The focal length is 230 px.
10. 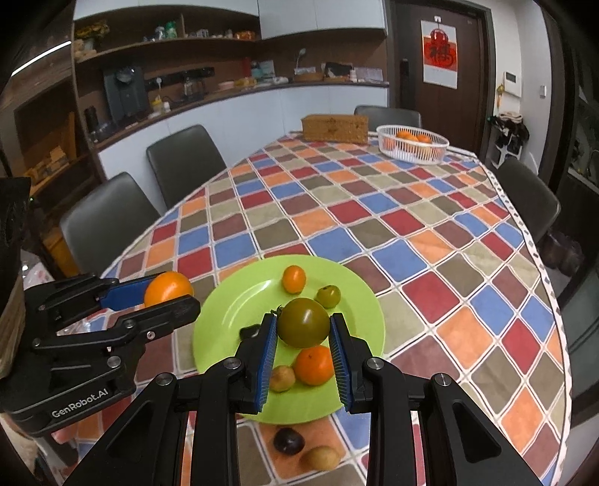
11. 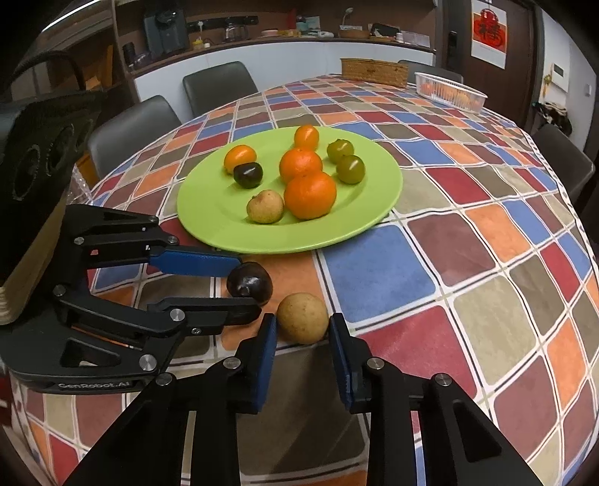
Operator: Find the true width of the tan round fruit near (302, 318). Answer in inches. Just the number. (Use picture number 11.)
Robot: 1.0
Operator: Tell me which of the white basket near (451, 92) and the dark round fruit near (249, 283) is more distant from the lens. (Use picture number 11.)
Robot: white basket
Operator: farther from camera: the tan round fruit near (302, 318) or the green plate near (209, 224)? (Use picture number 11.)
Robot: green plate
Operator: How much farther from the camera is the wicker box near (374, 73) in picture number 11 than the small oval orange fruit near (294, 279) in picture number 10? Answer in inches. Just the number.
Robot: 13.4
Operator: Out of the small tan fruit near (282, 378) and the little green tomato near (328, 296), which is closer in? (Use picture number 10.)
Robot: small tan fruit
